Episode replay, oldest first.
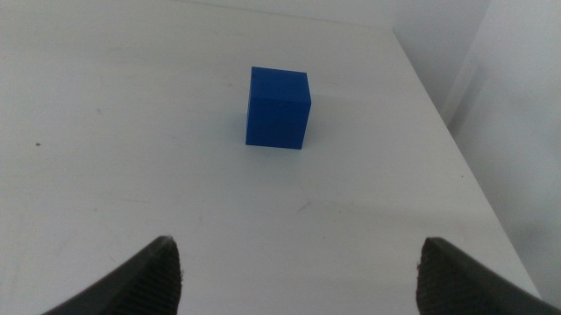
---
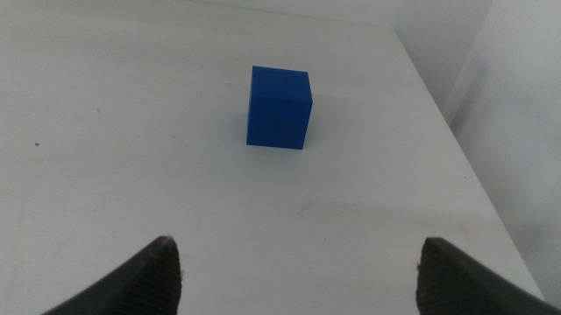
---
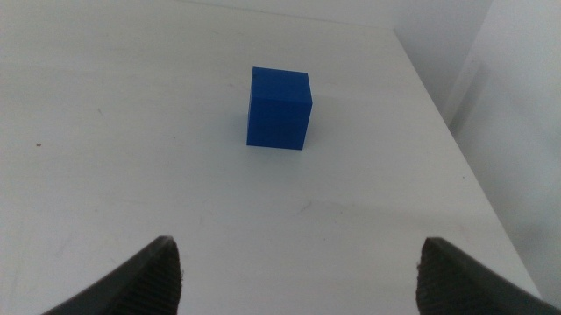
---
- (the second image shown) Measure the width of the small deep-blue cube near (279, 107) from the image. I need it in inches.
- It's about 2.0 in across.
